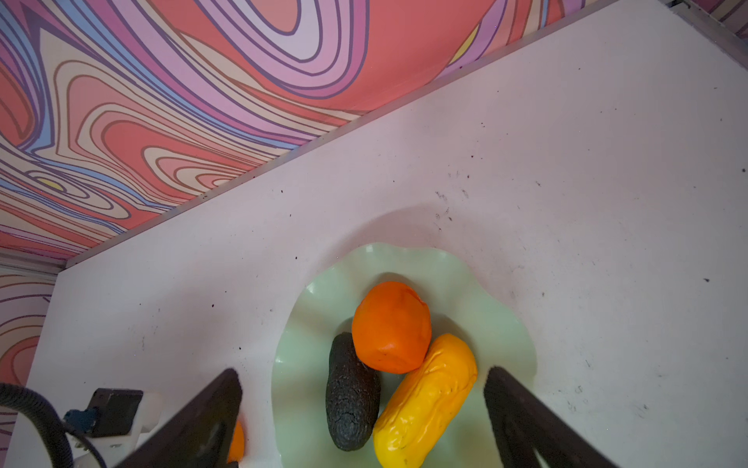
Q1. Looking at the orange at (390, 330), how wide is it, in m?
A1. Roughly 0.070 meters.

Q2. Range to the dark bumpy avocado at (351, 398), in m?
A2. 0.234 meters or so.

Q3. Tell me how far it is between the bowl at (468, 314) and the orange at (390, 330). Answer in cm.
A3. That's roughly 7.3 centimeters.

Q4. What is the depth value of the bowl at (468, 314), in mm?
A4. Close to 232 millimeters.

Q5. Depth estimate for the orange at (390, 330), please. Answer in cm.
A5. I'd estimate 21.6 centimeters.

